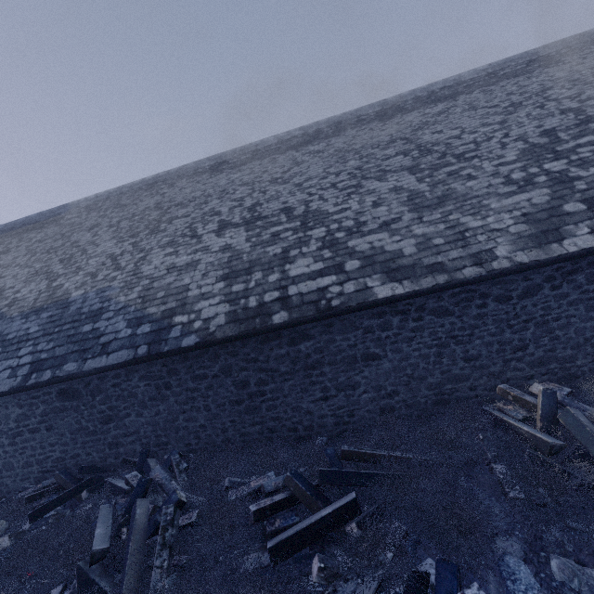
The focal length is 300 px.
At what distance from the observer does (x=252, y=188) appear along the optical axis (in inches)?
392

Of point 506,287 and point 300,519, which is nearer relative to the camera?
point 300,519

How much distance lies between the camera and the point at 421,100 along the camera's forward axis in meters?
10.9

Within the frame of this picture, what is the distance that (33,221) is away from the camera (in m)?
13.1

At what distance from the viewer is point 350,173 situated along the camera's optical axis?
9.04 m

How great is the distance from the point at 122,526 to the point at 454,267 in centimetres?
752

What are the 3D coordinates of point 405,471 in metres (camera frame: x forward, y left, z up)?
(4.59, -1.67, -2.71)

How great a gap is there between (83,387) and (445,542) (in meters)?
7.61

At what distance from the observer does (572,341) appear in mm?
5691

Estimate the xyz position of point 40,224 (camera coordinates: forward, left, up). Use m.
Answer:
(12.69, 10.96, 3.11)

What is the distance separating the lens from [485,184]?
7047 mm

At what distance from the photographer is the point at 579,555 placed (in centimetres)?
323

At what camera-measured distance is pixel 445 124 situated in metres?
9.39

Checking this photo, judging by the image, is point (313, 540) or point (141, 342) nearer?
point (313, 540)

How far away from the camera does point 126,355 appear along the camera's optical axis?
657cm

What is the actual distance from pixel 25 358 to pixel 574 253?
12.2 meters

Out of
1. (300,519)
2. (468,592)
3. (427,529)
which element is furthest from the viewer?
(300,519)

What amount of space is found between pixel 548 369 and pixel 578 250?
2.32 meters

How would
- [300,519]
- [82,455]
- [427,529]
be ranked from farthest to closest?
[82,455], [300,519], [427,529]

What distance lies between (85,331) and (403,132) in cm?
1114

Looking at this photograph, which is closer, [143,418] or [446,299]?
[446,299]

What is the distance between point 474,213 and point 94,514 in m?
10.0

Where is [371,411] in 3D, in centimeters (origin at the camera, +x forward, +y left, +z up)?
(629, -158, -243)
